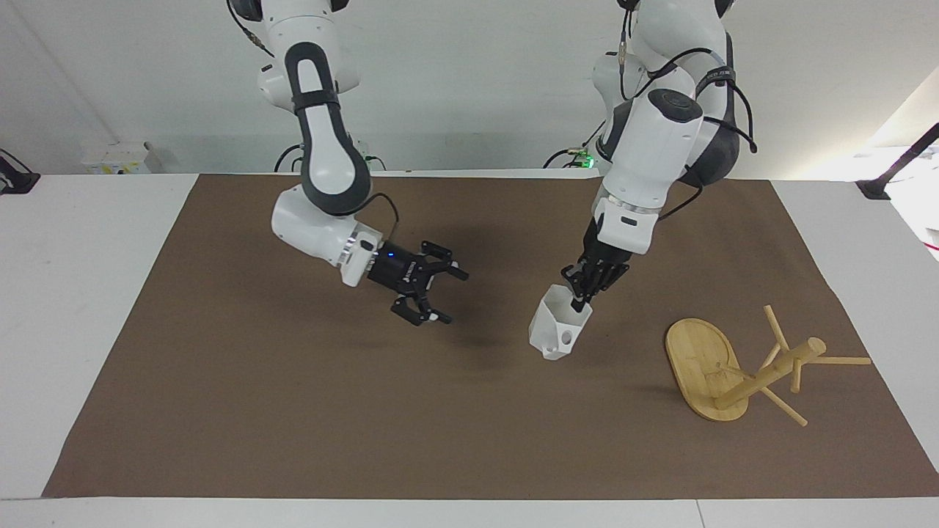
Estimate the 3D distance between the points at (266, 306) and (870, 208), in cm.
156.1
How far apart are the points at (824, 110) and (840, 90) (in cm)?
9.4
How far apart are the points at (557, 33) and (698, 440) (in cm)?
133.8
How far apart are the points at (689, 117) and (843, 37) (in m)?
1.655
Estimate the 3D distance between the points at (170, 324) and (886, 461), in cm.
143.1
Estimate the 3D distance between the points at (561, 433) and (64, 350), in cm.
101.3
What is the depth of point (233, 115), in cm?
176.9
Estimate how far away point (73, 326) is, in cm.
95.2
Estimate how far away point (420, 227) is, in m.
1.140
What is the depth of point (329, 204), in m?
0.656
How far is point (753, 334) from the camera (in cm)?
97.5
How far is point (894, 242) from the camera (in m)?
1.146
